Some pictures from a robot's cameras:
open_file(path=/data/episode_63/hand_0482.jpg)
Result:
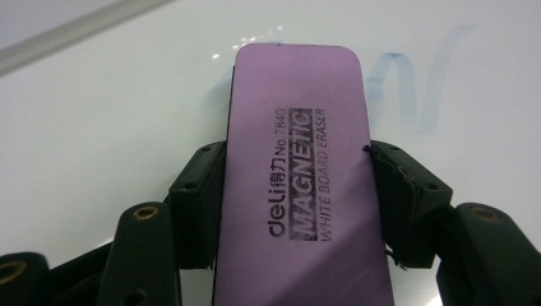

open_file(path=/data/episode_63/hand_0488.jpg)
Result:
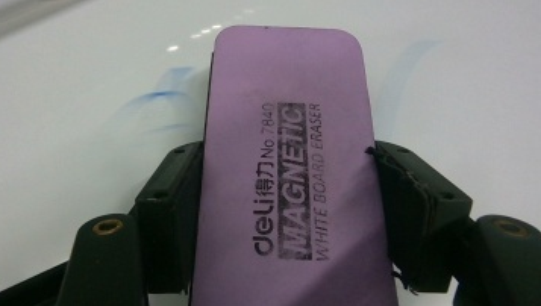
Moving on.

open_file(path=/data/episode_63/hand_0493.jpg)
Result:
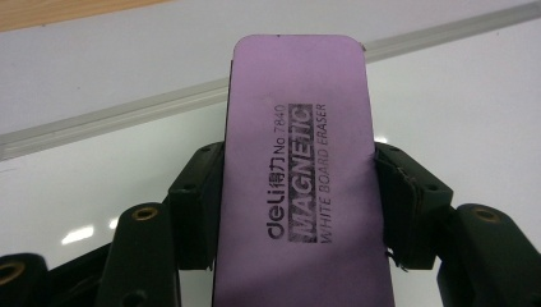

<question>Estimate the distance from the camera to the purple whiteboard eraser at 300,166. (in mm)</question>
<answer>82 mm.</answer>
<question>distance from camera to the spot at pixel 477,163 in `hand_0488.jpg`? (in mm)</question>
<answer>131 mm.</answer>
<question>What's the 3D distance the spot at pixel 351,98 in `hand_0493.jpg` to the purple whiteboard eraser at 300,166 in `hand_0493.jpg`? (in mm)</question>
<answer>29 mm.</answer>
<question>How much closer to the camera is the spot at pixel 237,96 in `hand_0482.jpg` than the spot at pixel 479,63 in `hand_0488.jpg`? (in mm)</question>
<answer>60 mm.</answer>
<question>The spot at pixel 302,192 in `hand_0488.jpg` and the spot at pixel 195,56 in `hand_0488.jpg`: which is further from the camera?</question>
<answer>The spot at pixel 195,56 in `hand_0488.jpg`.</answer>
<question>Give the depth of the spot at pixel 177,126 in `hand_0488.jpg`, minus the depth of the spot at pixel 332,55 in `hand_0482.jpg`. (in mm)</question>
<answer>29 mm.</answer>
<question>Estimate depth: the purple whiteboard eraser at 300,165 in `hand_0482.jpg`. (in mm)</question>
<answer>83 mm.</answer>
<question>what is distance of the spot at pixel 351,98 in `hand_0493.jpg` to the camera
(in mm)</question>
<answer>90 mm.</answer>
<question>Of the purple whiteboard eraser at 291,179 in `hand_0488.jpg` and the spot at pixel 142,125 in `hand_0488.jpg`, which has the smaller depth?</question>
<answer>The purple whiteboard eraser at 291,179 in `hand_0488.jpg`.</answer>
